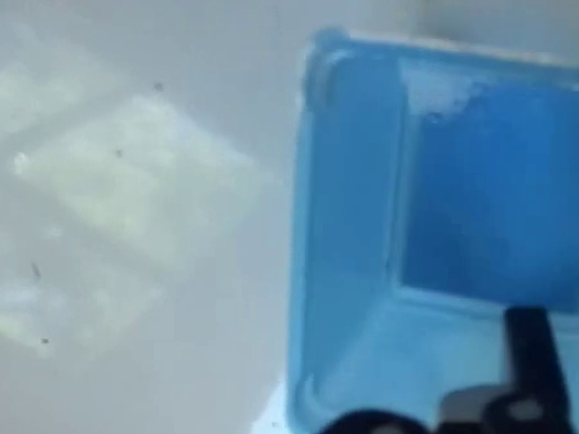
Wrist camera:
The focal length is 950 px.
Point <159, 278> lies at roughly 0.227m from the camera.
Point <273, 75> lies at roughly 0.199m from the camera.
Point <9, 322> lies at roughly 0.248m from the camera.
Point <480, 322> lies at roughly 0.198m from the camera.
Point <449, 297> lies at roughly 0.201m from the camera.
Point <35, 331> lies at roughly 0.246m from the camera.
